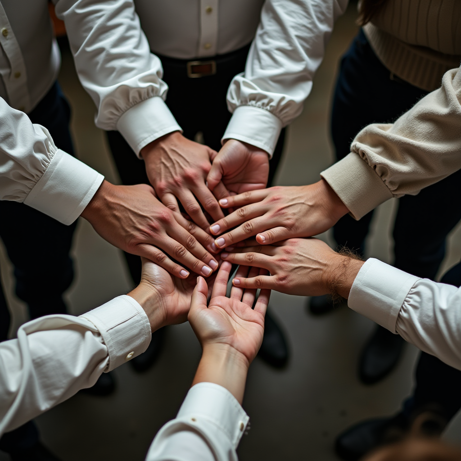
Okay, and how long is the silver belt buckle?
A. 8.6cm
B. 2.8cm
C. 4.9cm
C
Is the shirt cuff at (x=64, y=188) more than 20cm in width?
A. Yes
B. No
B
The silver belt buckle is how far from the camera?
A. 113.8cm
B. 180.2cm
A
